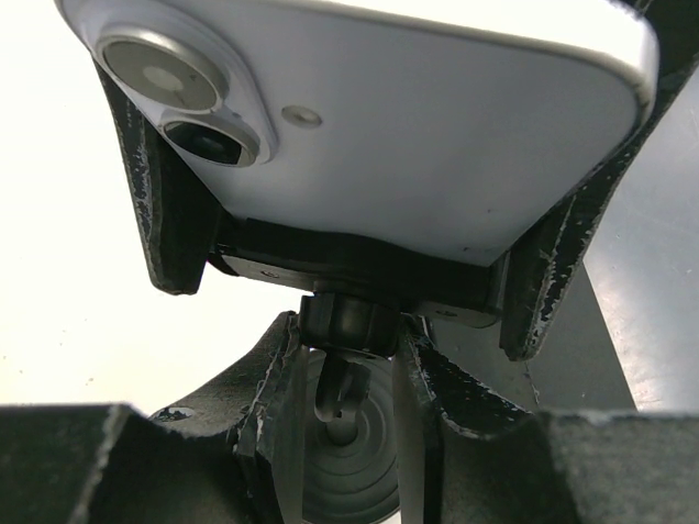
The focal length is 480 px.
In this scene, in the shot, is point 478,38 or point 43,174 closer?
point 478,38

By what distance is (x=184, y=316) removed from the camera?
338 millimetres

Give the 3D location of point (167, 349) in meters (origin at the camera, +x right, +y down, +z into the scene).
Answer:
(-0.124, 0.060, 0.327)

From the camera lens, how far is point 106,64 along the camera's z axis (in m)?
0.070

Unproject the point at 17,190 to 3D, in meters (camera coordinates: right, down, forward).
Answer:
(-0.263, -0.057, 0.379)

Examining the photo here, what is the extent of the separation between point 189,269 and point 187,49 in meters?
0.060

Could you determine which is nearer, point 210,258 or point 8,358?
point 210,258

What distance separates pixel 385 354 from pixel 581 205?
0.214ft

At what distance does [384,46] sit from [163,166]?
2.24 inches

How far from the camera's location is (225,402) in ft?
0.262

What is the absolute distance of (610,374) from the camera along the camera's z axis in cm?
32.5

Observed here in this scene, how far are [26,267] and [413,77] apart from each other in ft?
1.252

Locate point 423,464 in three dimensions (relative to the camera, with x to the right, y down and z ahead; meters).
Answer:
(0.010, 0.028, 0.065)

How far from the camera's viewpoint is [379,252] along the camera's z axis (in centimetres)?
11.6

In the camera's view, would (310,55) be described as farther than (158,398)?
No

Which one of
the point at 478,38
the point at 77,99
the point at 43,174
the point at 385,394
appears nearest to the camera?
the point at 478,38

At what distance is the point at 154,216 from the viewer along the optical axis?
0.328ft

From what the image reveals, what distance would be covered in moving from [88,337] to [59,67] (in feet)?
0.874

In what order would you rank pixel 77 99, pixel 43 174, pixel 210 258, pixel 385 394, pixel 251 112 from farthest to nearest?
pixel 77 99
pixel 43 174
pixel 385 394
pixel 210 258
pixel 251 112

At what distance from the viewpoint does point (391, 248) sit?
0.380ft

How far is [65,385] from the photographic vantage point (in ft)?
1.035

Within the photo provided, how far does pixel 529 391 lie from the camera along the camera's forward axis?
318 mm

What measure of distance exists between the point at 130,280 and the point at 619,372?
0.354 meters
